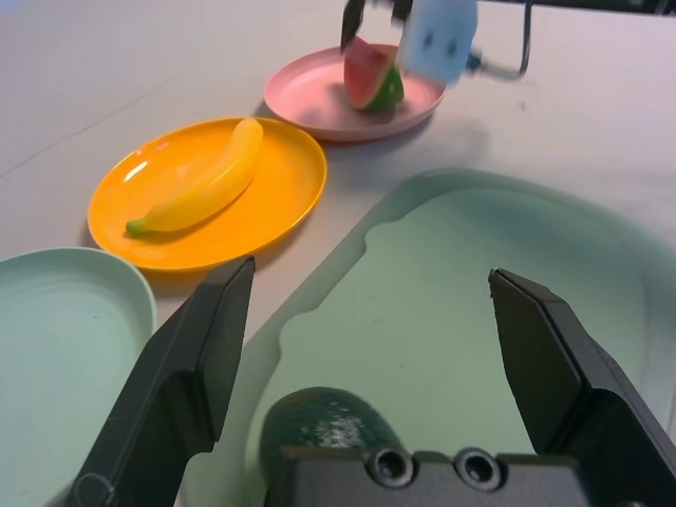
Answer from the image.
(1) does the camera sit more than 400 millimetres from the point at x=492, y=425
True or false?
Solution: False.
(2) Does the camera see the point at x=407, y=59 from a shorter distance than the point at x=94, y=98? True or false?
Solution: True.
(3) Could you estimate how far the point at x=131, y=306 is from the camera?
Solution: 290 millimetres.
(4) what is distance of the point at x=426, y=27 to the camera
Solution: 292 millimetres.
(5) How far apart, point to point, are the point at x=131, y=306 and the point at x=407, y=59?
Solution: 265 millimetres.
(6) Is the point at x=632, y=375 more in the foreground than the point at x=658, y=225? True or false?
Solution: True.
